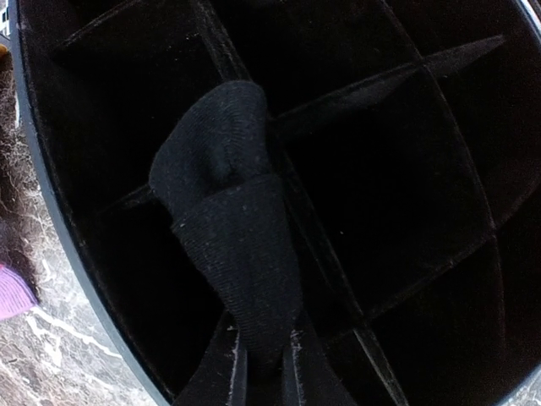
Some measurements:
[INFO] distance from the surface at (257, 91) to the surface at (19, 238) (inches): 8
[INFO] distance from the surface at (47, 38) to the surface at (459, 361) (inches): 11
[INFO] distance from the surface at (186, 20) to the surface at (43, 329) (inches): 9
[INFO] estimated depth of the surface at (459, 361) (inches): 5
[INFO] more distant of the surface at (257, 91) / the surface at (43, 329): surface at (43, 329)
